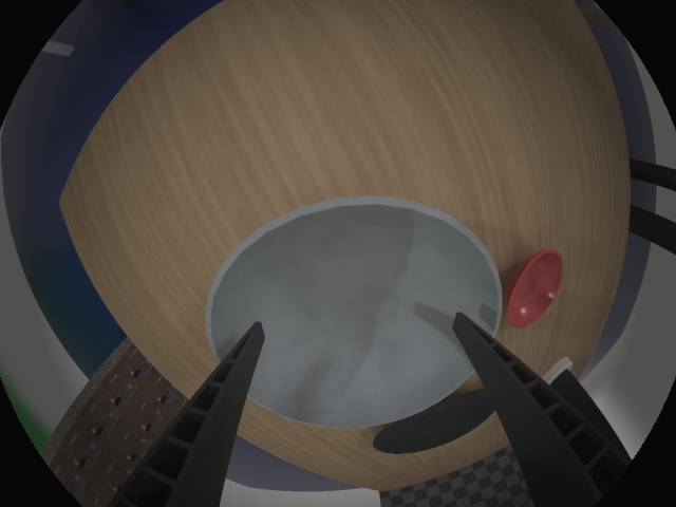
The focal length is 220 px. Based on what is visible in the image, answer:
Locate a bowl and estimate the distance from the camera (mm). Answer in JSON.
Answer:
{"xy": [355, 308], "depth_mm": 155}

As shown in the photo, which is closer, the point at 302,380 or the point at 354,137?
the point at 354,137

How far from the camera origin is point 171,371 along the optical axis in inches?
7.62

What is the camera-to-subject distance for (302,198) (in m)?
0.130

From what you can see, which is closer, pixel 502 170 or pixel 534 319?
pixel 502 170

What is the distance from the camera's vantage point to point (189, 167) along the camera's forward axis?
11.9cm

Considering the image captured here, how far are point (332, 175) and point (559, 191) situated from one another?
0.676 ft

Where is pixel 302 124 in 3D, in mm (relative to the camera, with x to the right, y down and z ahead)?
(-21, -75, 114)

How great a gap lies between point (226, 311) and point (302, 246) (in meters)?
0.056

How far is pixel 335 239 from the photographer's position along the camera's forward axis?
0.127 metres

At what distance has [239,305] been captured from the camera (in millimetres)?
119

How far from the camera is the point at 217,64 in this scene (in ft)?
0.310

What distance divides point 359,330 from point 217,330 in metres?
0.102

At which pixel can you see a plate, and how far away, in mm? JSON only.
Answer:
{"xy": [436, 424], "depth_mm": 238}

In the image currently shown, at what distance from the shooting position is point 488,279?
96 mm

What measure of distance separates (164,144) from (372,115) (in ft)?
0.469

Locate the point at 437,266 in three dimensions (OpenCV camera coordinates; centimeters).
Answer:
(6.1, 0.8, 12.7)

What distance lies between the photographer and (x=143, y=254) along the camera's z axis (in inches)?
5.50

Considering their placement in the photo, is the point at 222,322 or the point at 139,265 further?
the point at 139,265
